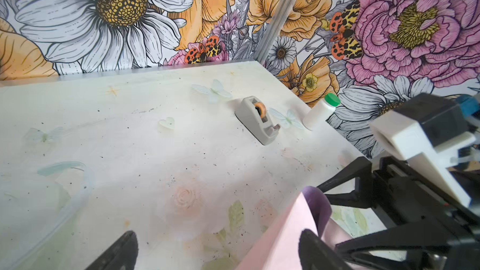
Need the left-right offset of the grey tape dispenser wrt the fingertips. 0.085 meters to the right
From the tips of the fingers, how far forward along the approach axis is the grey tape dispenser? around 0.361 meters
